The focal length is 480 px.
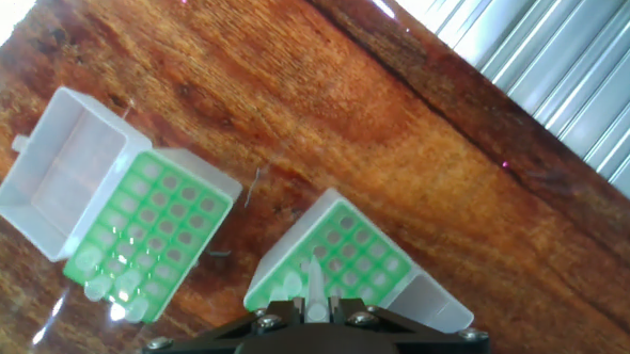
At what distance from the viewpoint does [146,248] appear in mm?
397

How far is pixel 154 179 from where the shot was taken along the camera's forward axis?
1.287 ft

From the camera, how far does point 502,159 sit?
1.762ft

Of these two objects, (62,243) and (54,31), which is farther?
(54,31)

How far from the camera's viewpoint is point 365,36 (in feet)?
1.70

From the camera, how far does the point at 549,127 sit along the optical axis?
0.54 meters

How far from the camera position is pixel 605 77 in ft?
1.75

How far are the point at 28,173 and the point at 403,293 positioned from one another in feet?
1.22

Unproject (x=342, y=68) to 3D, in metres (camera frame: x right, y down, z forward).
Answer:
(0.029, -0.117, 0.520)

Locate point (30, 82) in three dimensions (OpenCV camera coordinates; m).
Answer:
(-0.295, -0.098, 0.509)

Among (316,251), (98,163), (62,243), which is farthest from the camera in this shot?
(98,163)

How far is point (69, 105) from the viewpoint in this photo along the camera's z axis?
0.43m

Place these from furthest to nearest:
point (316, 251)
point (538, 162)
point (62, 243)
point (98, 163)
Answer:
1. point (538, 162)
2. point (98, 163)
3. point (62, 243)
4. point (316, 251)

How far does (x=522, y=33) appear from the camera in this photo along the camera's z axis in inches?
20.72

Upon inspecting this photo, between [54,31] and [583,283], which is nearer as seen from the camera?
[54,31]

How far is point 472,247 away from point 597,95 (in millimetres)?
220

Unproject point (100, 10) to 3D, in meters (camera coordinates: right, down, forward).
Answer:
(-0.221, -0.173, 0.504)

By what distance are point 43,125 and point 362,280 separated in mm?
307

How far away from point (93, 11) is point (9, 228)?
0.810 feet

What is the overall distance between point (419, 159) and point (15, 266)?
0.45m

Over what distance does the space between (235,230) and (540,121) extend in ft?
1.18

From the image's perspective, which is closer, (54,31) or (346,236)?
(346,236)

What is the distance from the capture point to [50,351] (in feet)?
1.76
